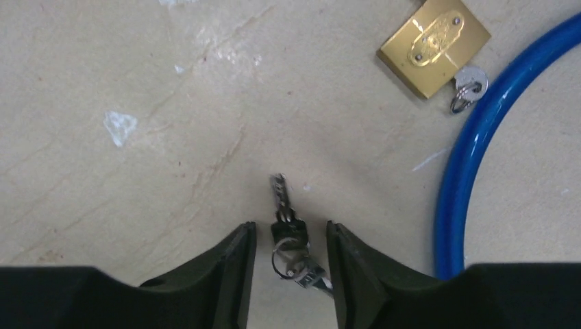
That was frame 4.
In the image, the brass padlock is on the right.
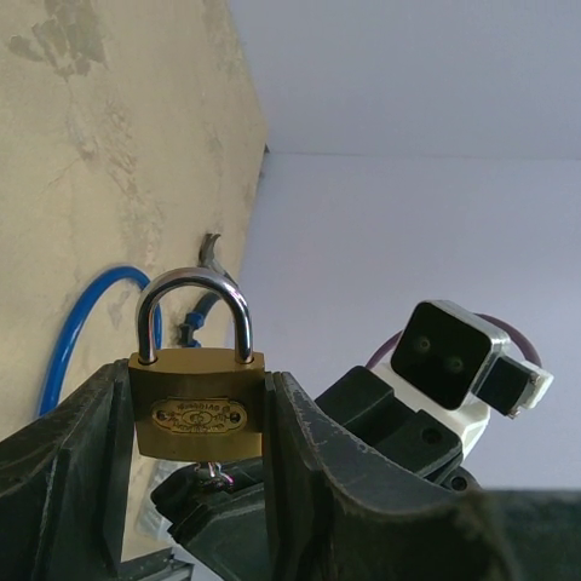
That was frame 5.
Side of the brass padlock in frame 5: left.
